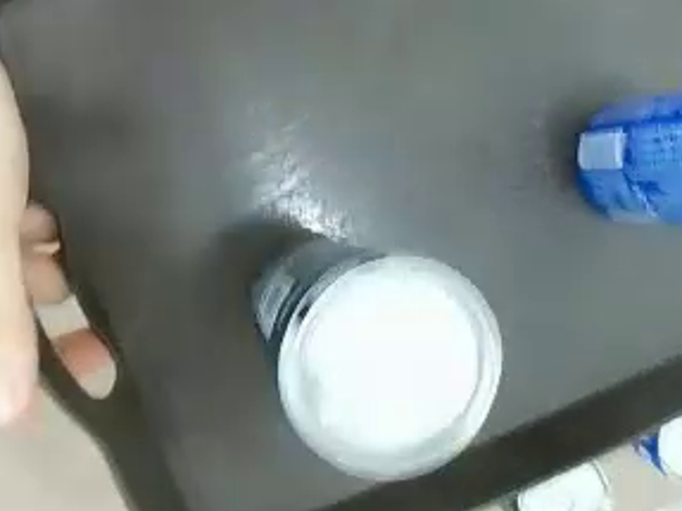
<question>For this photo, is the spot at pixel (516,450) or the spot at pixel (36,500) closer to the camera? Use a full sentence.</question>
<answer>Between the spot at pixel (516,450) and the spot at pixel (36,500), the lens is nearest to the spot at pixel (516,450).</answer>
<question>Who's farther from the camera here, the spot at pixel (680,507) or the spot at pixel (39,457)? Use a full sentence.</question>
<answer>Comparing the spot at pixel (680,507) with the spot at pixel (39,457), the object at greater depth is the spot at pixel (680,507).</answer>
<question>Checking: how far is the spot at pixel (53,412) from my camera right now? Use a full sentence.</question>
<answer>The distance from the camera to the spot at pixel (53,412) is 19.7in.</answer>
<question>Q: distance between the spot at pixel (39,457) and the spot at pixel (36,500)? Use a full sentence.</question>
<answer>Going straight from the spot at pixel (39,457) to the spot at pixel (36,500) covers 1.2in.</answer>
